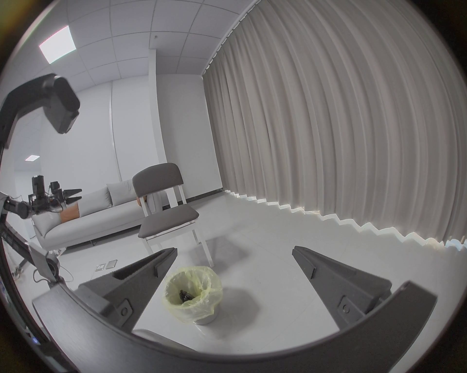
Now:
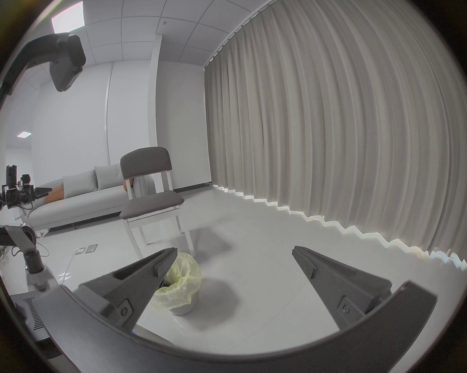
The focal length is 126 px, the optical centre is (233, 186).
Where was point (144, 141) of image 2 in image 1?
[153, 155]
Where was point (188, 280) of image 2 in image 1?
[210, 293]
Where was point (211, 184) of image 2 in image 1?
[222, 190]
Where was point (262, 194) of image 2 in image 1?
[274, 197]
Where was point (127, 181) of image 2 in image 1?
[141, 198]
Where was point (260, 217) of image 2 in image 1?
[274, 221]
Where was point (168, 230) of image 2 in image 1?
[185, 242]
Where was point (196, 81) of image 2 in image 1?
[196, 91]
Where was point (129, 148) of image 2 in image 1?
[140, 165]
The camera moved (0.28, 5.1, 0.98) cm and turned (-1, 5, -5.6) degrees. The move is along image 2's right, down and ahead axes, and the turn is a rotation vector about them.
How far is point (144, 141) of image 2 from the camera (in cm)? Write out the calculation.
Match in image 1: (153, 155)
Lens distortion: too large to triangulate
Depth by eye ≈ 189.0 cm
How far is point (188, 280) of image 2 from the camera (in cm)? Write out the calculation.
Match in image 1: (210, 293)
Lens distortion: too large to triangulate
Depth by eye ≈ 39.2 cm
